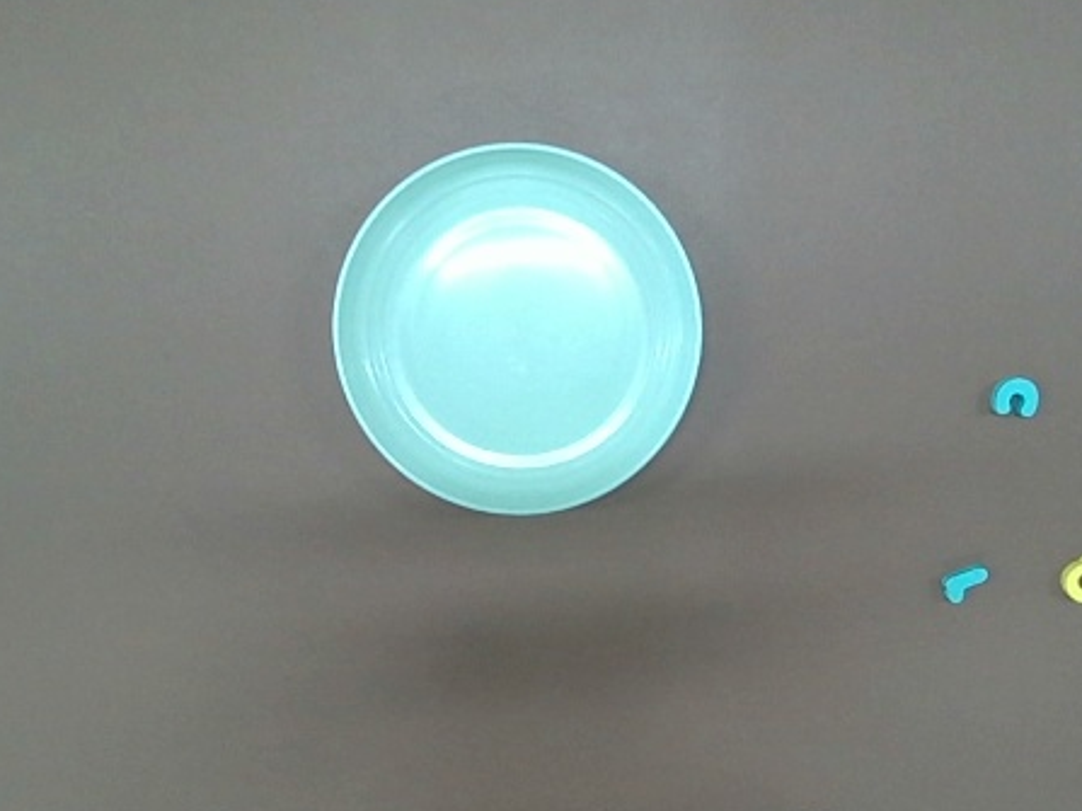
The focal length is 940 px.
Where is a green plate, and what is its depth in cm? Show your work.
Pixel: (516, 320)
Edges: (518, 144), (518, 514)
Size in pixels = 514 - 144 = 370 px
Physical size: about 19.8 cm
Depth = focal length * physical size / size in pixels = 940 * 19.8 / 370 = 50.3 cm
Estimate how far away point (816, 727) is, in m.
0.573
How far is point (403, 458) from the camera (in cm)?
51.7
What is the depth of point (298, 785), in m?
0.577
